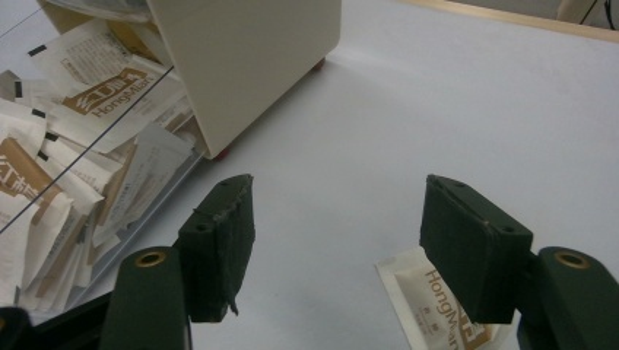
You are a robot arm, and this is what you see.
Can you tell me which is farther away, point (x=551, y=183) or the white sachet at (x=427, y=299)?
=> point (x=551, y=183)
